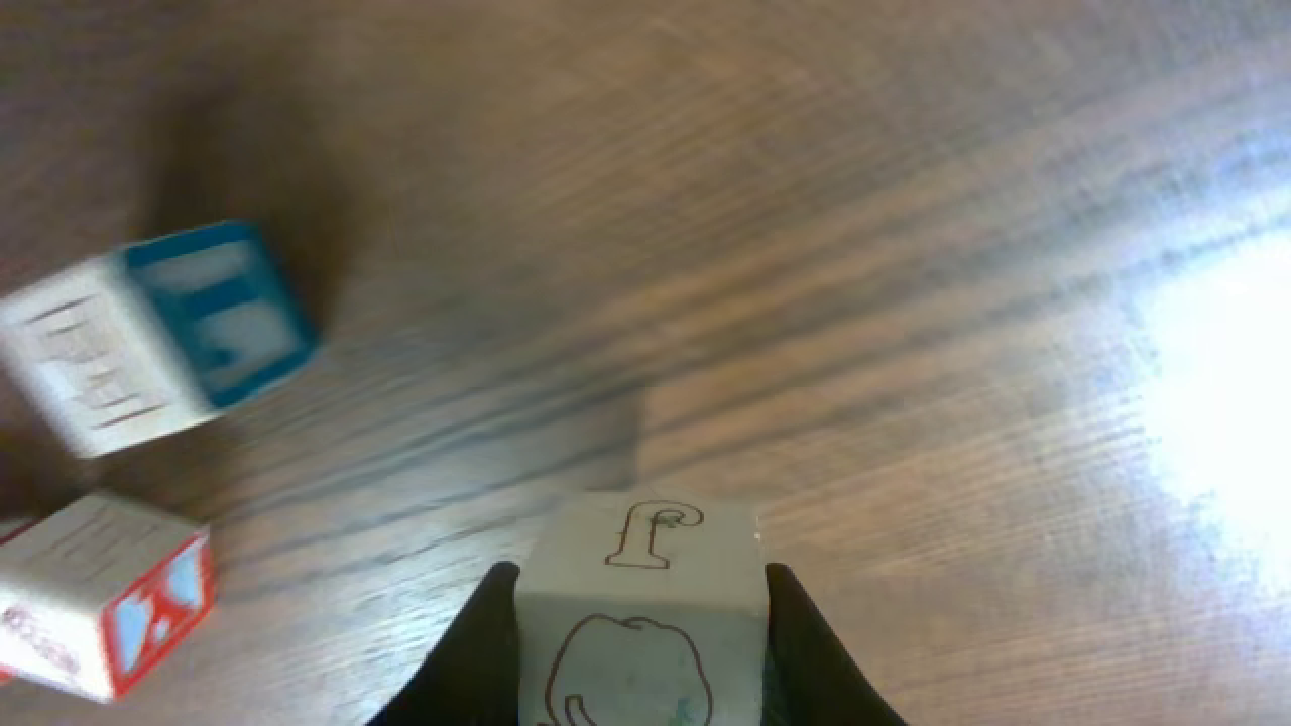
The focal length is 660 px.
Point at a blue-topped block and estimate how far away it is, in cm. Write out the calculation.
Location: (198, 271)
Edge pixels: (181, 232), (266, 386)
Size in pixels = √((266 − 181)² + (386 − 232)²) = 176 px
Actual size ≈ 3.0 cm
Distance = focal length × actual size ÷ size in pixels = 660 × 3.0 ÷ 176 = 11.2 cm
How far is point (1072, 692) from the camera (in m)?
0.14
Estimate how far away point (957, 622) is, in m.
0.13
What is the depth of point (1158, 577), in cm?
12.3
